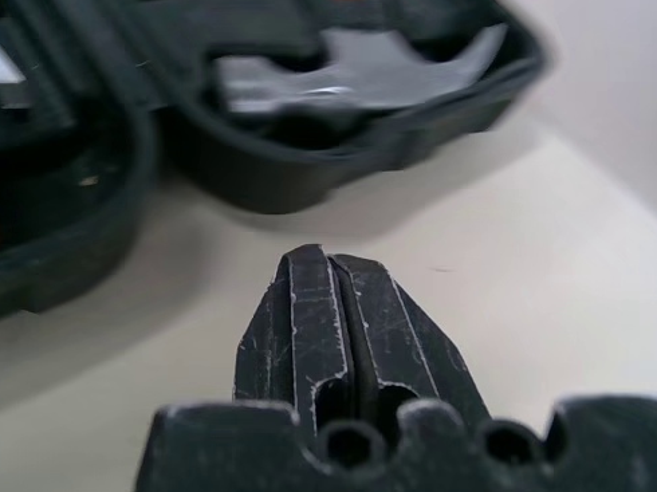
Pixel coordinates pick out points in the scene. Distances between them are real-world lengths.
Query: I want to know how far pixel (341, 4) is from pixel (192, 86).
Result: 72 mm
Query: Pick the farther one: pixel (530, 31) or pixel (229, 60).
Result: pixel (530, 31)
Query: distance camera pixel (86, 386)
Result: 106 mm
Query: I'd like the distance from the camera to pixel (278, 15).
Result: 164 mm
Query: What depth does the camera see pixel (192, 86) at?
Result: 133 mm
